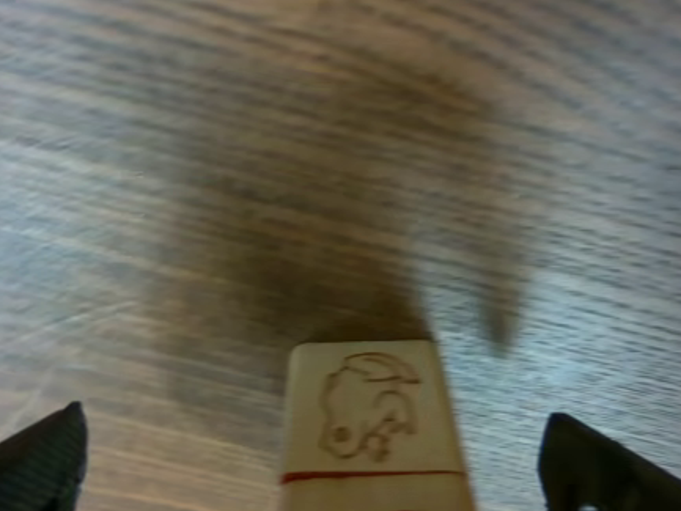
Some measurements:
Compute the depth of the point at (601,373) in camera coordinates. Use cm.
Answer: ~11.0 cm
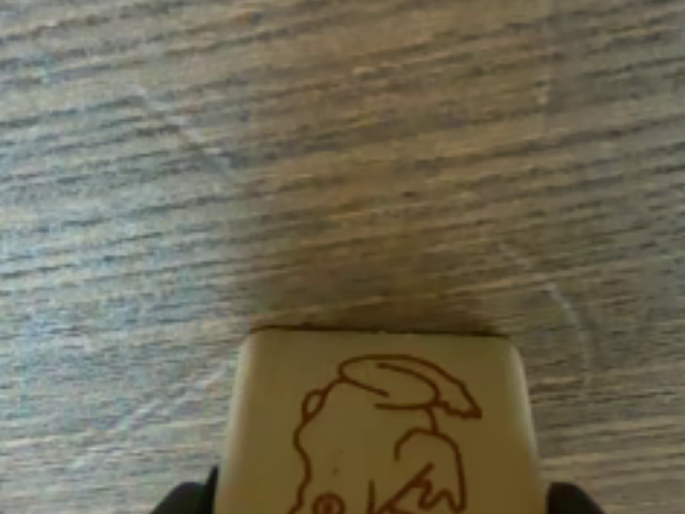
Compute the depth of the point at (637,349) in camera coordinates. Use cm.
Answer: ~10.4 cm
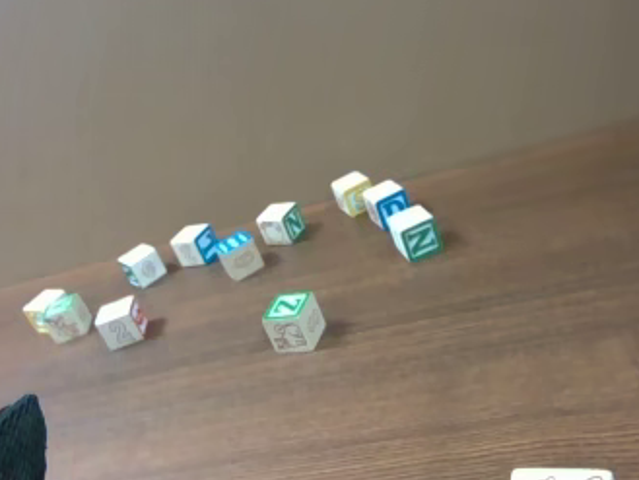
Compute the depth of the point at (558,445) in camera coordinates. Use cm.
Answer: ~30.7 cm
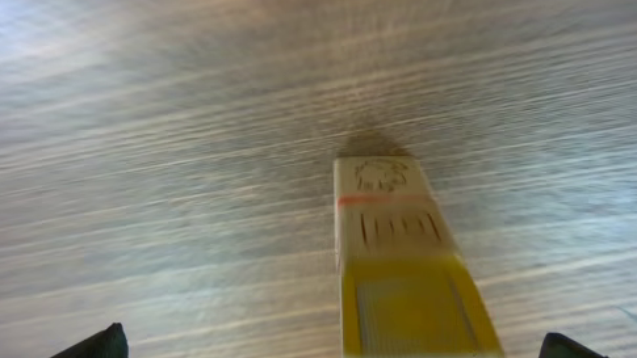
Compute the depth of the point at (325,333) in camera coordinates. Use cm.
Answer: ~19.3 cm
